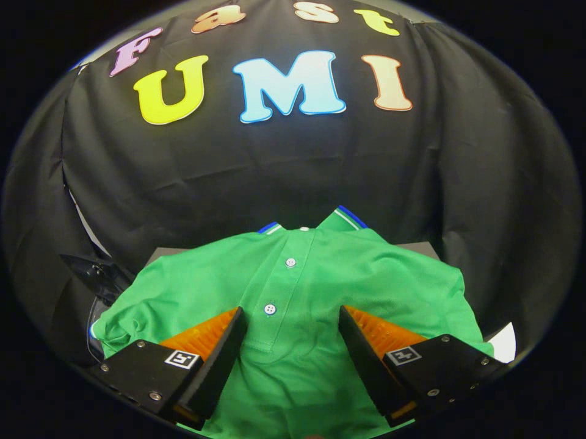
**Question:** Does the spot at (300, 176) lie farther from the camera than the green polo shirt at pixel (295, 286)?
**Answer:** yes

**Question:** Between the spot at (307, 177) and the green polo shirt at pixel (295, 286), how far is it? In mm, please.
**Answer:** 595 millimeters

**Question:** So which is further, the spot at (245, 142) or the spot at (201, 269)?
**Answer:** the spot at (245, 142)

